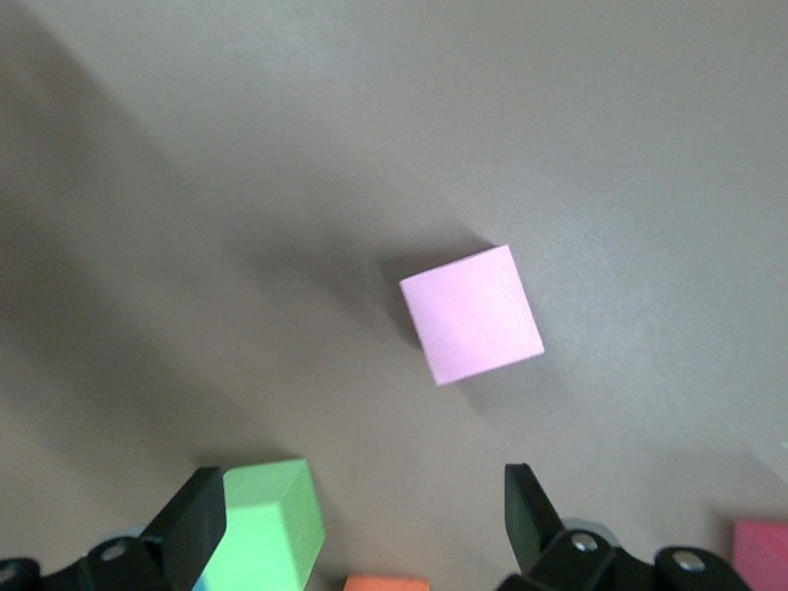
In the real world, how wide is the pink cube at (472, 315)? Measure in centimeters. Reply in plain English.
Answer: Best guess: 5.7 centimetres.
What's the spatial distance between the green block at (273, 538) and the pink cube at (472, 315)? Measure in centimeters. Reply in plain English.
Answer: approx 17.5 centimetres
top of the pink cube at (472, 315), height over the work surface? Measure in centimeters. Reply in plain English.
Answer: It reaches 6.8 centimetres.
